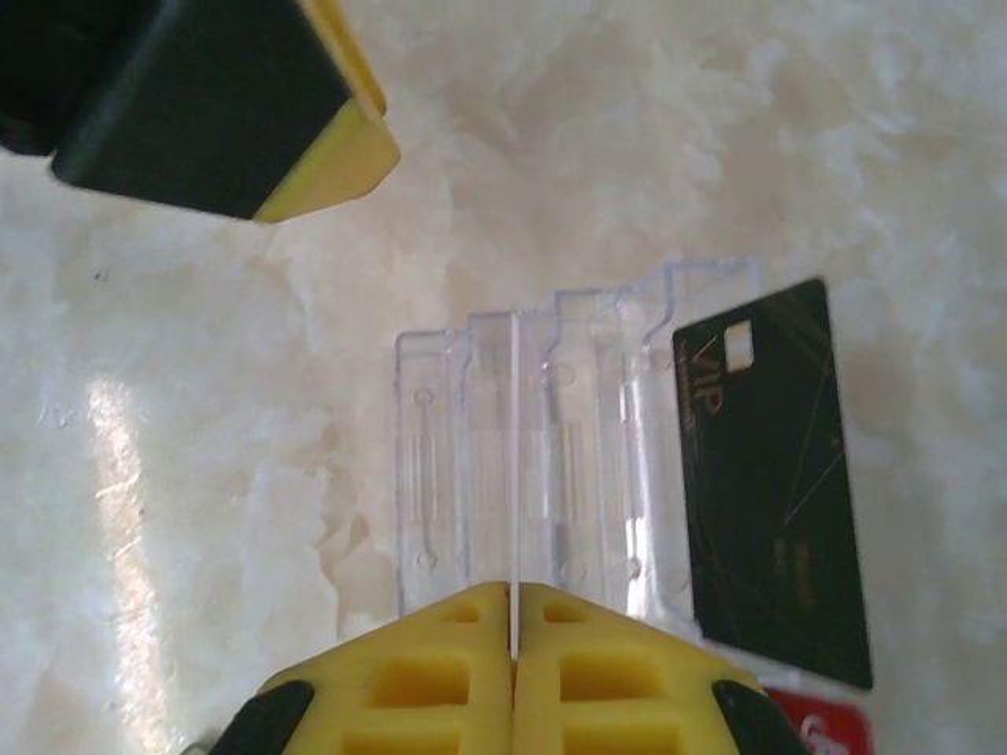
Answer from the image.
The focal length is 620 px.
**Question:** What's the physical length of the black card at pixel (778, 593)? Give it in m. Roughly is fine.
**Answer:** 0.08 meters

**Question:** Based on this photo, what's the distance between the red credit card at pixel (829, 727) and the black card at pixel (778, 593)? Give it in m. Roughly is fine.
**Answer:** 0.03 meters

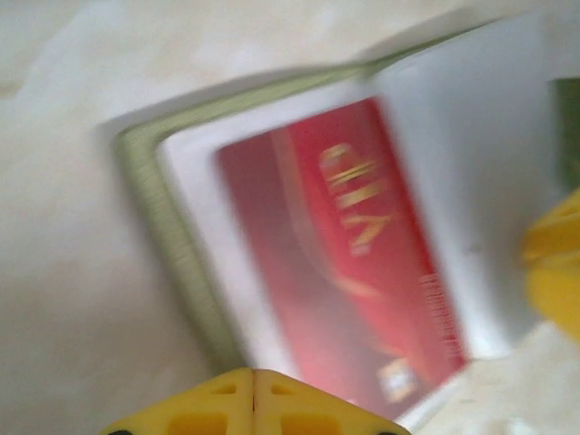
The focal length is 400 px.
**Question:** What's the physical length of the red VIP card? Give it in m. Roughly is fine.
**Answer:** 0.08 meters

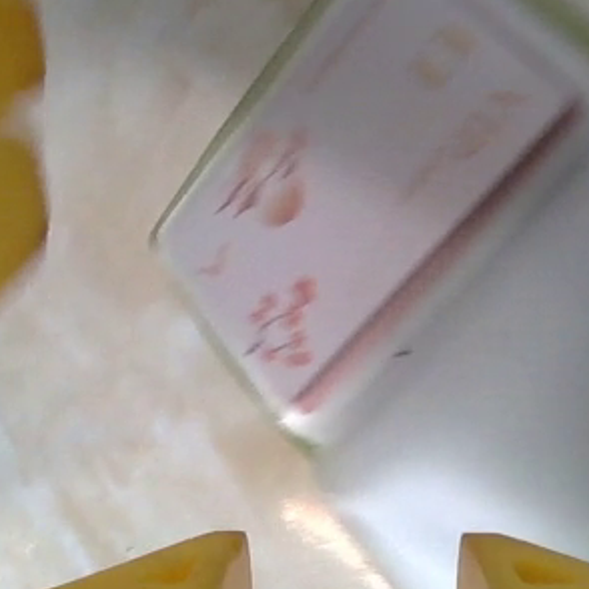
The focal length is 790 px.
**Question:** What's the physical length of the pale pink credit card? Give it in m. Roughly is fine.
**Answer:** 0.10 meters

